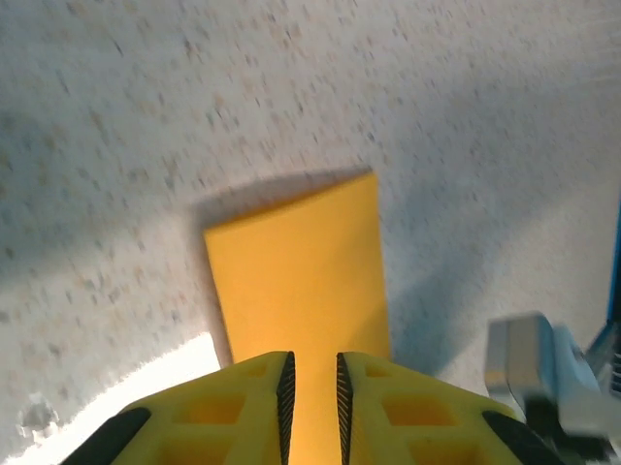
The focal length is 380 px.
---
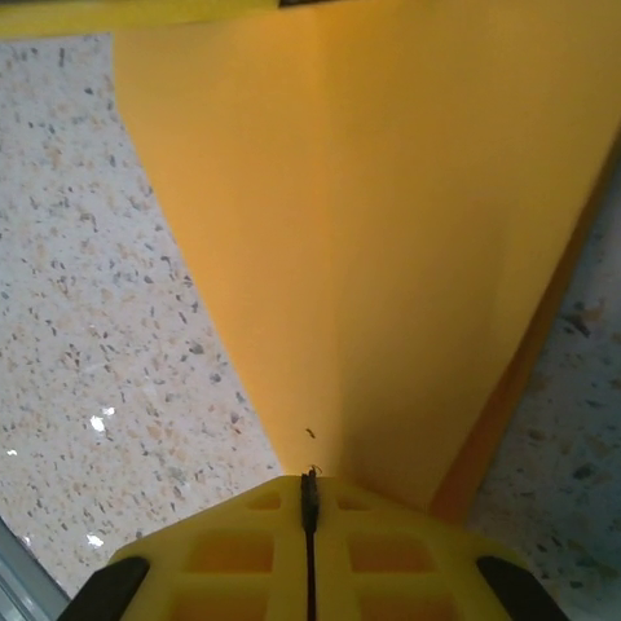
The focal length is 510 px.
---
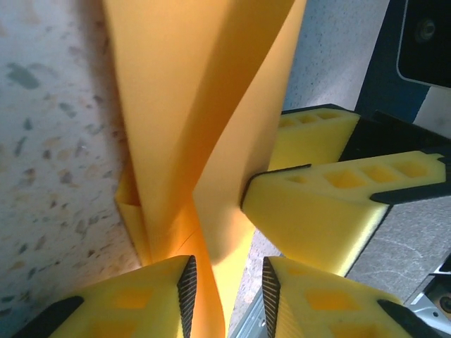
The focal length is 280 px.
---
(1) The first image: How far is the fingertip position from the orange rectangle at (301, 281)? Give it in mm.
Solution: approx. 75 millimetres
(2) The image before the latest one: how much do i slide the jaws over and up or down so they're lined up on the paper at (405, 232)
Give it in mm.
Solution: right: 14 millimetres / up: 50 millimetres
